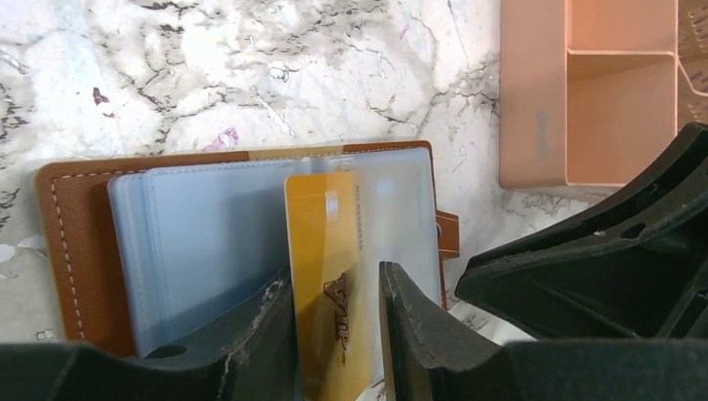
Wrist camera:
The wallet near [89, 252] lies at roughly 10.7 cm from the camera.
A straight line from the gold credit card near [322, 223] to the wallet near [89, 252] would be 6.4 cm long.
When the point at [291, 145] and the point at [192, 77] are compared by camera distance, the farther is the point at [291, 145].
The range from the camera to the gold credit card near [322, 223] is 13.5 cm.
From the point at [541, 270] to the point at [366, 317] it is 7.7 cm.
Straight-line distance, the point at [653, 287] to the point at [19, 330]: 19.8 cm.
